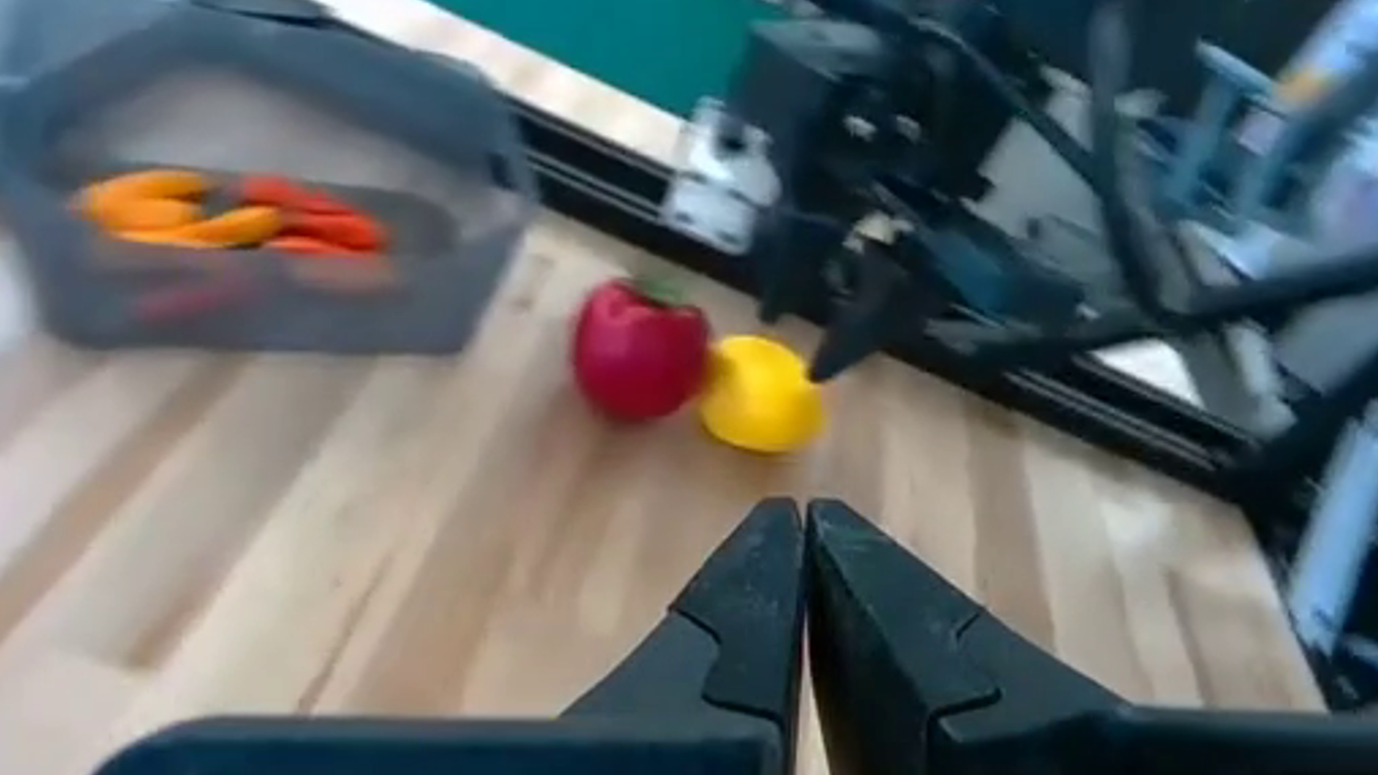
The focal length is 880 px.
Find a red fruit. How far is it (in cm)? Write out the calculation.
Pixel: (642, 333)
Edges: (640, 281), (640, 420)
Apparent size = 420 - 281 = 139 px
Physical size ≈ 6.4 cm
Depth = focal length · physical size / apparent size = 880 · 6.4 / 139 = 40.5 cm
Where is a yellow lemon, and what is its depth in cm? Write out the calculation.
Pixel: (762, 411)
Edges: (752, 448), (778, 343)
Apparent size = √((778 - 752)² + (448 - 343)²) = 108 px
Physical size ≈ 5.4 cm
Depth = focal length · physical size / apparent size = 880 · 5.4 / 108 = 44.0 cm
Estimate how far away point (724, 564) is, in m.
0.084
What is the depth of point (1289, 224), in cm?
250.6
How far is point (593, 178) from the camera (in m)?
0.558
